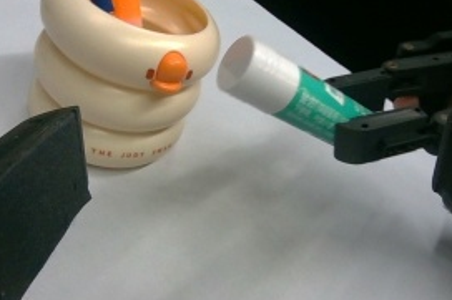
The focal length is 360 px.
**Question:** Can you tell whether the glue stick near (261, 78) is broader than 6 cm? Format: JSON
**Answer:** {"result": false}

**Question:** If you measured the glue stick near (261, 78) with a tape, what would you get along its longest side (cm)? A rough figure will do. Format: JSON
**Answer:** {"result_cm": 6}

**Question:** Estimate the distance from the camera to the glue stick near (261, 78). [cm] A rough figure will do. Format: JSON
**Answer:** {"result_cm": 14}

